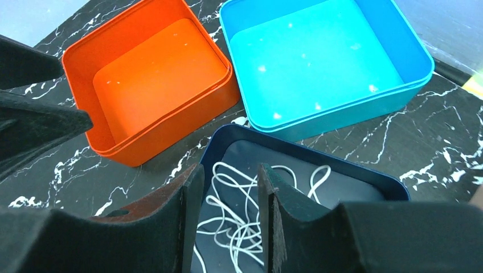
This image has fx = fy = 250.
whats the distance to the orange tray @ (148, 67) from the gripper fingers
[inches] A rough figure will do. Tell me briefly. Around 11 in, I'd say.
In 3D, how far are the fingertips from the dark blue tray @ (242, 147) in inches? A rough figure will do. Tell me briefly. 6 in.
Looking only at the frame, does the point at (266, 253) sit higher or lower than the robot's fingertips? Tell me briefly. The point at (266, 253) is lower in the frame.
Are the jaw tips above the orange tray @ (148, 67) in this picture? No.
